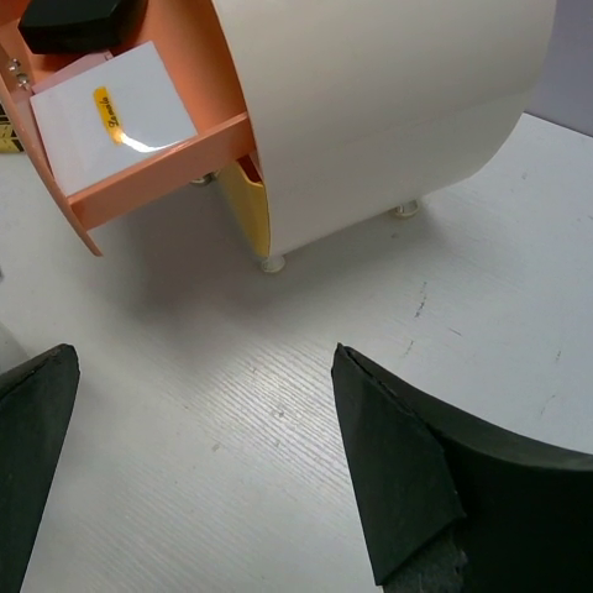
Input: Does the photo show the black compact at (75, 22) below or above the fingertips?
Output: above
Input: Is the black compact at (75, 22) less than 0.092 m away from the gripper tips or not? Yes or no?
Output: no
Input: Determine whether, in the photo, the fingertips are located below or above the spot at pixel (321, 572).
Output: above
